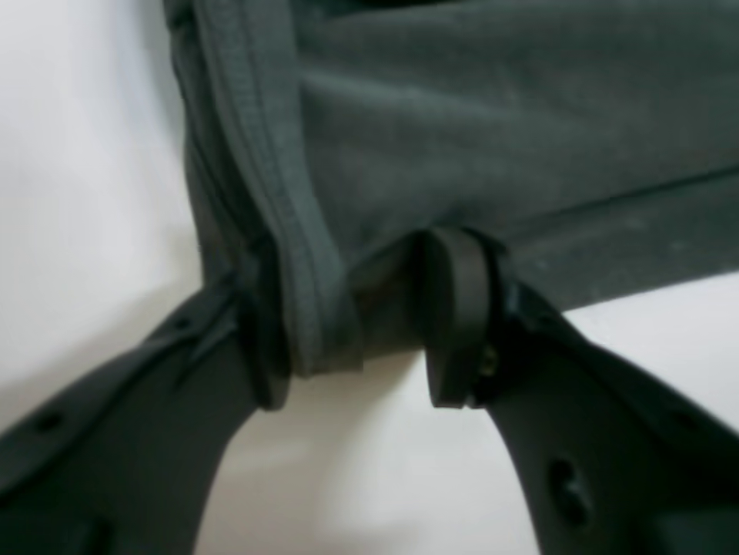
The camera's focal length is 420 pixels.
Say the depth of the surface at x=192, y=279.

125 millimeters

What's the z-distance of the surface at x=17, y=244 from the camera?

131 millimeters

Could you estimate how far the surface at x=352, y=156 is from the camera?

113 millimeters

